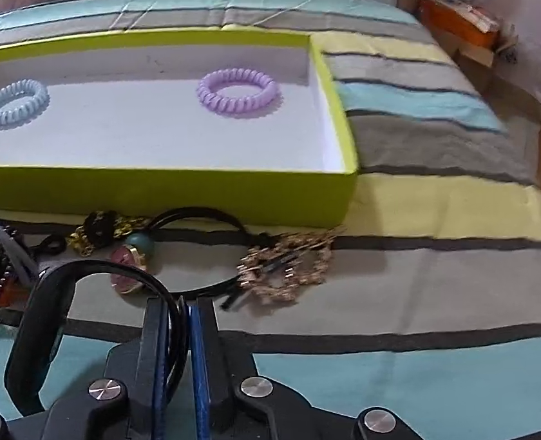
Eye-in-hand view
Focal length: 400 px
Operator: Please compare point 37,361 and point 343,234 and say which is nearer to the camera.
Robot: Point 37,361 is closer to the camera.
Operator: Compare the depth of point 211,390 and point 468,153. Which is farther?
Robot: Point 468,153 lies farther out.
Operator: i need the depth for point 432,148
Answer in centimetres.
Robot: Around 23.6 cm.
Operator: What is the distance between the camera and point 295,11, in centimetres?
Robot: Roughly 38.7 cm from the viewpoint.
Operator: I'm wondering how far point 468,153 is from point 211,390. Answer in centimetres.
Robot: roughly 23.0 cm
